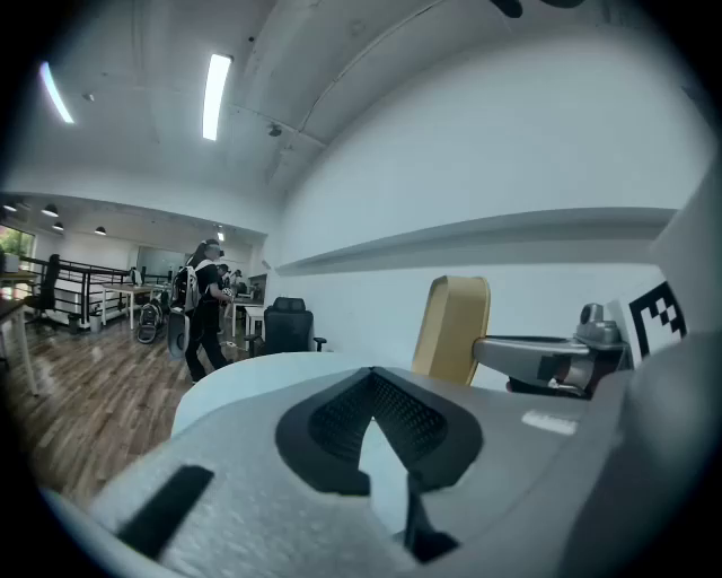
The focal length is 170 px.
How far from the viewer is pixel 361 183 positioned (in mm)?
1170

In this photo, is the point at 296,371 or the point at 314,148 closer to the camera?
the point at 296,371

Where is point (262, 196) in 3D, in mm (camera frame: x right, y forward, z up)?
(-1949, 2764, 1747)

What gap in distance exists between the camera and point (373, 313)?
1159 millimetres

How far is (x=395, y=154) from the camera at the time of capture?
0.938 meters

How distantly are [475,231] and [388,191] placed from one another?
55.8 centimetres

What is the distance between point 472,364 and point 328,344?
4.976 ft

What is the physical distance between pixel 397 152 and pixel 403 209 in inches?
17.99

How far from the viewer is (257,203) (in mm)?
2727

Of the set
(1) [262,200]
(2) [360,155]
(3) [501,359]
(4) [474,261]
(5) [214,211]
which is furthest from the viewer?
(1) [262,200]

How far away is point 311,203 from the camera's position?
184.9cm

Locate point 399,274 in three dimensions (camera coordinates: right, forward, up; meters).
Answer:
(0.223, 1.034, 0.079)

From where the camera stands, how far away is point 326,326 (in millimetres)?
1592

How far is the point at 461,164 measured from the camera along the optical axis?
0.622 meters

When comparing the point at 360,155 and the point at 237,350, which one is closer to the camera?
the point at 360,155

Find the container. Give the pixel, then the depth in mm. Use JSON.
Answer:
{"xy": [451, 329], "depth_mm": 171}

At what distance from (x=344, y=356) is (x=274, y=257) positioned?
2.587 meters

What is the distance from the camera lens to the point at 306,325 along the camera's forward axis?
68.45 inches
